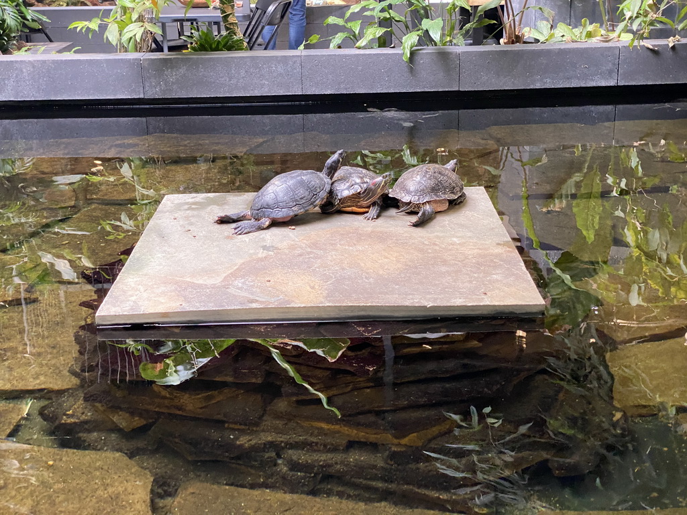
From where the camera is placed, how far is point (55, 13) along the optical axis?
1079cm

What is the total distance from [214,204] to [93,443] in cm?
210

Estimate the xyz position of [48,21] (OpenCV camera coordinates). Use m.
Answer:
(-4.83, -3.88, 10.48)

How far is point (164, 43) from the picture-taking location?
8359 mm

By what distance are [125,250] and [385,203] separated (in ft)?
5.22

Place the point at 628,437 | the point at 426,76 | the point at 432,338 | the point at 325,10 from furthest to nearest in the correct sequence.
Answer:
1. the point at 325,10
2. the point at 426,76
3. the point at 432,338
4. the point at 628,437

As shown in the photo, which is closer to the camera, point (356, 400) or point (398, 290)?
point (356, 400)

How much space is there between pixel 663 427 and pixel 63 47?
8632mm

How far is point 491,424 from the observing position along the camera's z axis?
2.30 metres

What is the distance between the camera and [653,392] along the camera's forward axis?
8.03ft

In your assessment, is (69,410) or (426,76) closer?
(69,410)

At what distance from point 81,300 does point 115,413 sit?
3.29 ft

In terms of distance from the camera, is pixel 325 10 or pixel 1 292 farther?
pixel 325 10

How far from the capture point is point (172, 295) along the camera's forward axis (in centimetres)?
302

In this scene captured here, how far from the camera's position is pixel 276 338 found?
284cm

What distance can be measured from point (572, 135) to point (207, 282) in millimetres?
4102

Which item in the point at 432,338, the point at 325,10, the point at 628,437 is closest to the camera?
the point at 628,437

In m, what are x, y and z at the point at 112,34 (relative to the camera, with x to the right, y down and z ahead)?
(-2.62, -2.53, 7.26)

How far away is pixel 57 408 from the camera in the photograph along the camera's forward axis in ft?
8.02

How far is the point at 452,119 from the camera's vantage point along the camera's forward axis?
265 inches

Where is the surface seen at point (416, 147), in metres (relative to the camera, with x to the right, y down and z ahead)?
(0.65, -0.98, 5.69)

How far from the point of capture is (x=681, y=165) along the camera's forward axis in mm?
4930

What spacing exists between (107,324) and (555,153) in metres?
3.94
